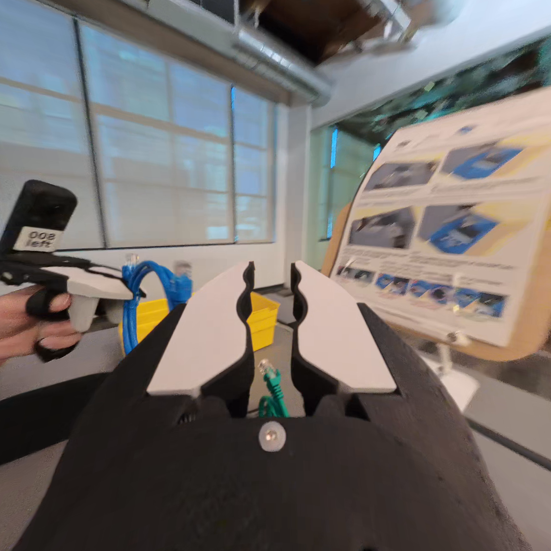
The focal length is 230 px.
What's the as-the-crow-flies distance from pixel (135, 62) to pixel (512, 198)? Use feet.

Roughly 11.1 ft in a straight line.

What's the as-the-crow-flies distance from pixel (438, 30) to pixel (447, 359)? Use feet.

Roughly 10.5 ft in a straight line.

What's the as-the-crow-flies distance from pixel (526, 17) to pixel (253, 173)? Use feet.

Roughly 9.2 ft in a straight line.

